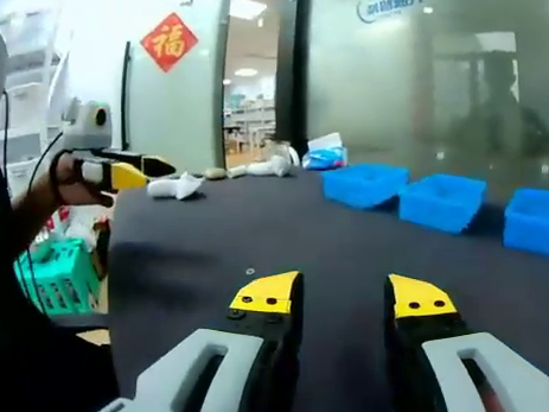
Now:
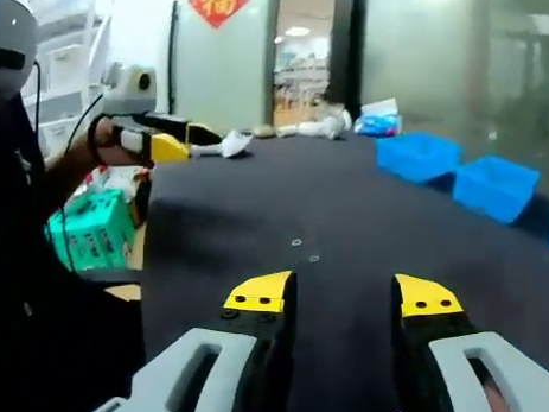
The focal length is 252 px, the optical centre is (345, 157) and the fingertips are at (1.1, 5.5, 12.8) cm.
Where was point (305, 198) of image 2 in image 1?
[257, 233]
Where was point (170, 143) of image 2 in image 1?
[129, 170]
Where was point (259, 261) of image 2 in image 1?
[221, 295]
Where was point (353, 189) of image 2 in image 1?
[303, 220]
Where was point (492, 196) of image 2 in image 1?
[440, 210]
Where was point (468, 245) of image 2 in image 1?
[419, 257]
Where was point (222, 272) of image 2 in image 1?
[188, 307]
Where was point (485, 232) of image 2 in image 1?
[436, 243]
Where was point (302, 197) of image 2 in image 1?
[255, 232]
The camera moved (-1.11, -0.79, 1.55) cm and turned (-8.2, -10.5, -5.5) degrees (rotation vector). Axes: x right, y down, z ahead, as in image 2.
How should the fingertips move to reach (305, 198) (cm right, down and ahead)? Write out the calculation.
Same point in image 1: (257, 233)
Lens distortion: too large to triangulate
Depth ≈ 35.2 cm
Right of the camera ≈ -5.7 cm
Down from the camera ≈ 5.9 cm
Offset = (right, down, depth) - fingertips = (-5.7, 5.9, 35.2) - (1.1, 5.5, 12.8) = (-6.8, 0.4, 22.4) cm
Between the fingers? no
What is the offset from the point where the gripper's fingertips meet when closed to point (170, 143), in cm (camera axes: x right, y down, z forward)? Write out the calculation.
Same point in image 1: (129, 170)
Lens distortion: too large to triangulate
Depth ≈ 20.3 cm
Right of the camera ≈ -17.2 cm
Down from the camera ≈ -1.4 cm
Offset = (right, down, depth) - fingertips = (-17.2, -1.4, 20.3) - (1.1, 5.5, 12.8) = (-18.3, -6.9, 7.5) cm
Between the fingers? no
